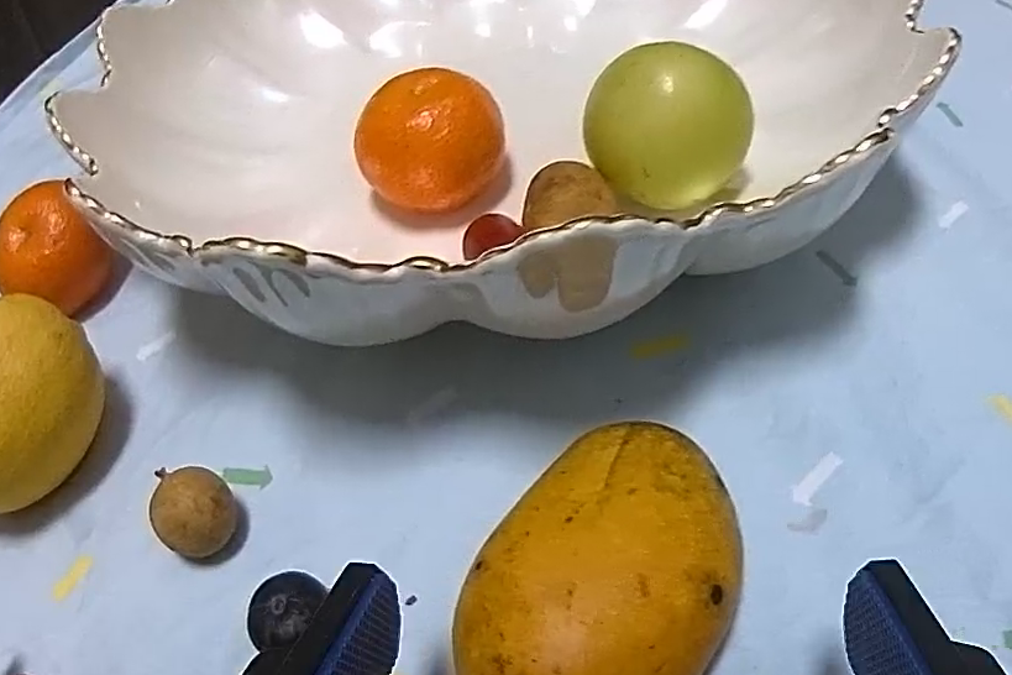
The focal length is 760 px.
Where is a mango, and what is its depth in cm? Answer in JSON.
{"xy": [598, 597], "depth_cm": 12.6}
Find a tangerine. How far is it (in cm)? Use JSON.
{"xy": [426, 129], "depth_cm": 20.3}
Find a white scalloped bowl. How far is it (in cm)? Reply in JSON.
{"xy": [214, 129], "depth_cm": 24.0}
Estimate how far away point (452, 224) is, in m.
0.223
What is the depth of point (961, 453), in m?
0.177
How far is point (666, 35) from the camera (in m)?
0.289
